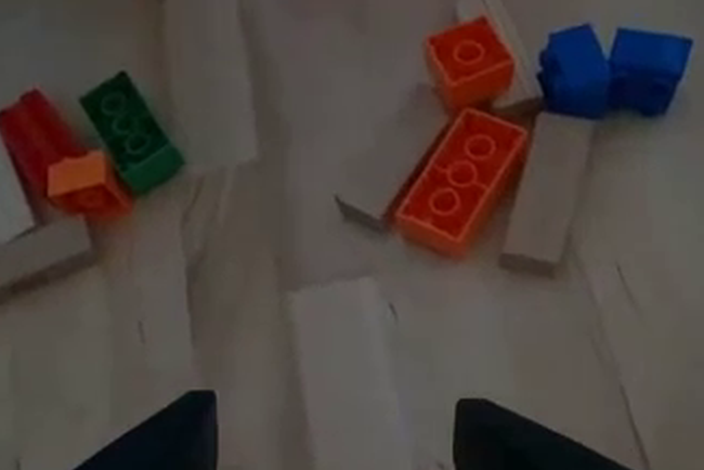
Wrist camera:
Query: In which direction and by how much should the end effector translate sideways to align with the loose wooden plank at pixel (356, 369)? A rough figure will do. Tell me briefly.
Result: Just about 25 mm to the right.
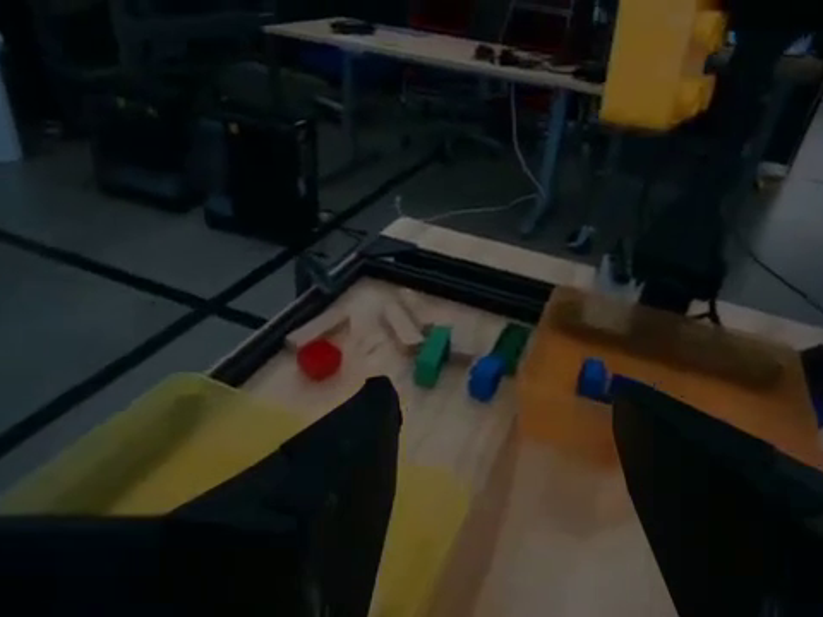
Query: In which direction and by how much should the end effector translate sideways to align with the held brick at pixel (657, 62)? A rough figure will do. Tell me briefly.
Result: Just about 41 mm to the right.
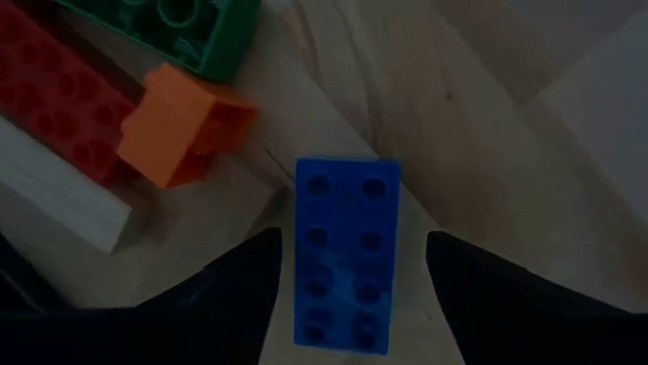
Query: In which direction and by how much should the end effector translate sideways to align with the blue brick at pixel (344, 254)? A rough figure will do. Tell me briefly.
Result: Just about 5 mm to the left.
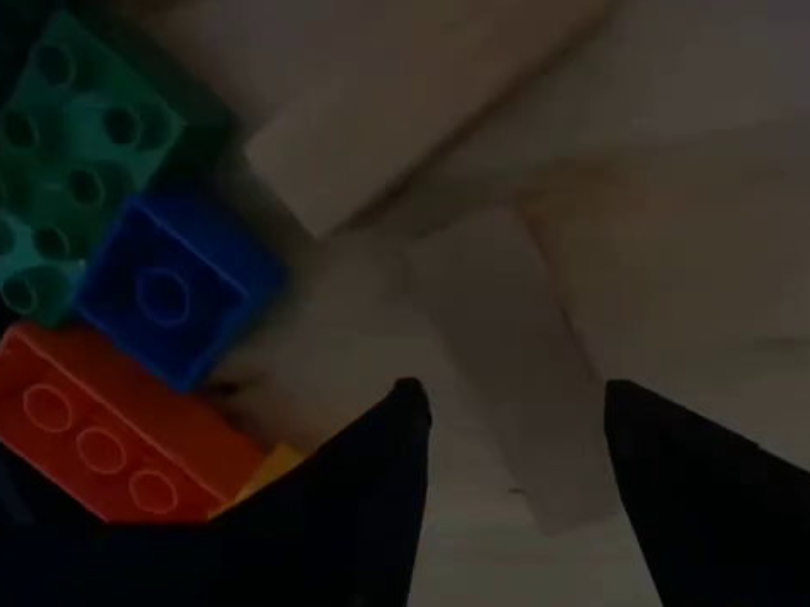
Query: In which direction and by how much should the end effector translate sideways to align with the wooden block at pixel (416, 98)? A rough figure will do. Tell me briefly.
Result: Just about 21 mm to the left.
